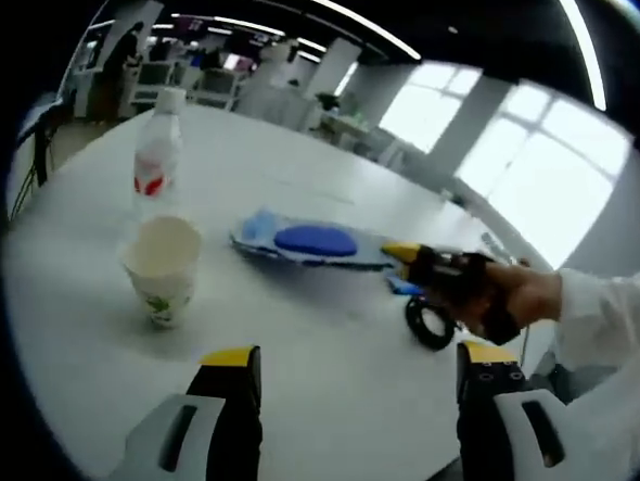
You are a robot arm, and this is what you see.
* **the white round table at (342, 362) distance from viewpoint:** 8.9 inches.
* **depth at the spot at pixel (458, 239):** 31.7 inches.
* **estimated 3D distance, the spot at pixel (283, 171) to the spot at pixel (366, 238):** 14.0 inches.
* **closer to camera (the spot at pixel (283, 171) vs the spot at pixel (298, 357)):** The spot at pixel (298, 357).
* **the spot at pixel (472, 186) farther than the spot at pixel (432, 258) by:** 79.6 inches.
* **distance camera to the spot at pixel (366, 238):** 11.4 inches.
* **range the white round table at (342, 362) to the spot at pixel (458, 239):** 31.3 inches.
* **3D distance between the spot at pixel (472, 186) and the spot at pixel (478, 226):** 50.0 inches.
